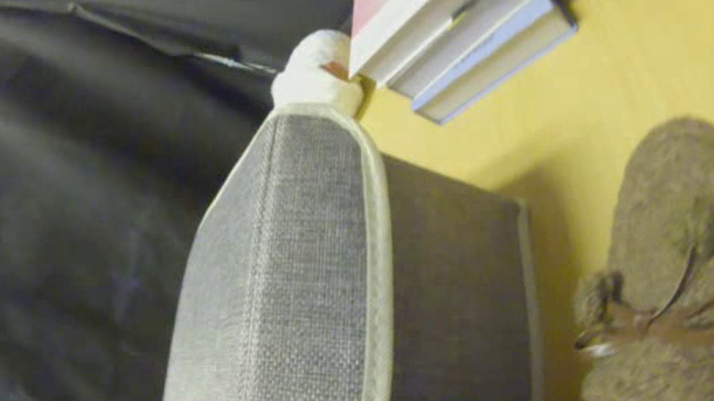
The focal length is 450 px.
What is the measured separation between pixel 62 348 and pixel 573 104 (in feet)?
2.677

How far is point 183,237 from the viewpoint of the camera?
800 millimetres

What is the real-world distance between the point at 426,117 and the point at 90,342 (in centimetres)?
67.6

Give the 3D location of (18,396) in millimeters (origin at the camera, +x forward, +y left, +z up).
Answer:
(531, 576, -365)

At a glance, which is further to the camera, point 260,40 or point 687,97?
point 260,40

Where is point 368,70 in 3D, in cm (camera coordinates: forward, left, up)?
(37.5, -1.1, 13.0)

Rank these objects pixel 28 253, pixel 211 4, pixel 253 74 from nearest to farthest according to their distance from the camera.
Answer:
pixel 28 253, pixel 211 4, pixel 253 74

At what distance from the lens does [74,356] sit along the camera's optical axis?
2.016 ft

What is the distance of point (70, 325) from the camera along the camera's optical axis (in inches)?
24.96

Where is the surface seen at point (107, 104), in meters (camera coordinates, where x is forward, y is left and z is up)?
(0.823, 0.516, 0.246)

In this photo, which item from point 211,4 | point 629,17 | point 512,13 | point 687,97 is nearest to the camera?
point 687,97

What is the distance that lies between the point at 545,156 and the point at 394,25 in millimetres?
167

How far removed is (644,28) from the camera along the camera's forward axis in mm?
234

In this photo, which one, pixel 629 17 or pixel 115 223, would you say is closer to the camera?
pixel 629 17

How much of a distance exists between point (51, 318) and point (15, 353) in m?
0.103

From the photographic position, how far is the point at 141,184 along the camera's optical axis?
0.798 m

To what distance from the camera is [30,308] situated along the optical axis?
60.8 cm

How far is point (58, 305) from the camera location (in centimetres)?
63.7

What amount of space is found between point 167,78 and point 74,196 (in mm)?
352

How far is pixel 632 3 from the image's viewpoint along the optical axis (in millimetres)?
242

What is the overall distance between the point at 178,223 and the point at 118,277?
0.164 m

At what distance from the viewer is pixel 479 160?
368mm

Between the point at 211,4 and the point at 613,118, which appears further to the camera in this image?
the point at 211,4
